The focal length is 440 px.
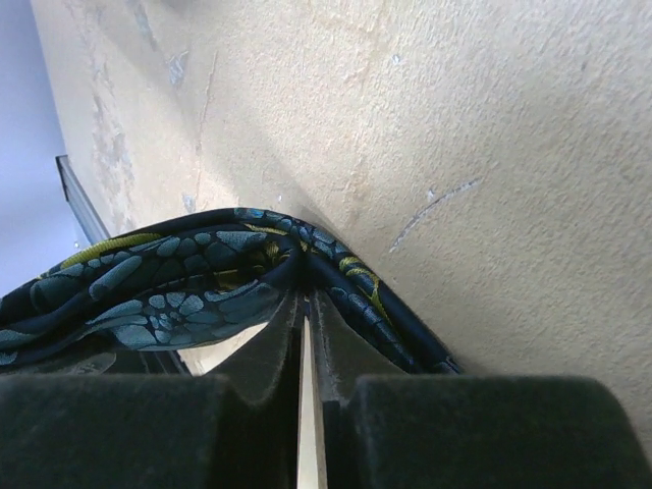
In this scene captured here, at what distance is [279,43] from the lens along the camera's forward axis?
132mm

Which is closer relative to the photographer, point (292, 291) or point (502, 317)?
point (502, 317)

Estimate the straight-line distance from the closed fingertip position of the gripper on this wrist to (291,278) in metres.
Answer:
0.018

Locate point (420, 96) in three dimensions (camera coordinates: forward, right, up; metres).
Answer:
(0.099, 0.021, 0.033)

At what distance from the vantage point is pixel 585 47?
7.1 centimetres

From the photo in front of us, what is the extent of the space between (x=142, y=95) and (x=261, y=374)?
215 millimetres

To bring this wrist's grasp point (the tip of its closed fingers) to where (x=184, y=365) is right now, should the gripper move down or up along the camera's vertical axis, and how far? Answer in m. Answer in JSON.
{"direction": "down", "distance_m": 0.084}

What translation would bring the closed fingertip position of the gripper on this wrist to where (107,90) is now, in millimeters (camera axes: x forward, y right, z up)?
(143, -141, 122)

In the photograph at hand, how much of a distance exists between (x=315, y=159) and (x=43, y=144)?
52.4cm

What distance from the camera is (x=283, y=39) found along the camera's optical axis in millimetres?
130

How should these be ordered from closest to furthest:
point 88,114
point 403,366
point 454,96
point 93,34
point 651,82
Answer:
point 651,82, point 454,96, point 403,366, point 93,34, point 88,114

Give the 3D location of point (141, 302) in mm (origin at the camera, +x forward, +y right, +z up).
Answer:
(125, -53, -17)

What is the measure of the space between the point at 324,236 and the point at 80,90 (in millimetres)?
320

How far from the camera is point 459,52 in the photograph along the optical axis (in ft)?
0.291

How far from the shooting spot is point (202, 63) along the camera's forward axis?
0.573 feet

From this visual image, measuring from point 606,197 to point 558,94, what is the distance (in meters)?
0.019

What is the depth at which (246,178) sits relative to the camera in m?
0.175

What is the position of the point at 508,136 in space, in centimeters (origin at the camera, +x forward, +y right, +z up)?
(8.6, 3.5, 2.1)

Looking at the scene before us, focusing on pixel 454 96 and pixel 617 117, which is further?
pixel 454 96

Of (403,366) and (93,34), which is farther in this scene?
(93,34)

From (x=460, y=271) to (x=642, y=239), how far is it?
3.8 cm

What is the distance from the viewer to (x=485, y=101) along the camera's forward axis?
0.088 metres

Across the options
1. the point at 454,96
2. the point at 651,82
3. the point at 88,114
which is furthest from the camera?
the point at 88,114

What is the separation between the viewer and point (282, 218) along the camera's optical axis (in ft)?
0.460

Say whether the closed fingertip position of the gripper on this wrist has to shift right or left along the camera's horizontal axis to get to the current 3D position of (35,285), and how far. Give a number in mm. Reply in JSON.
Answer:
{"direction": "left", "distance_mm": 74}

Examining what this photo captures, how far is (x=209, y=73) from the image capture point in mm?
172
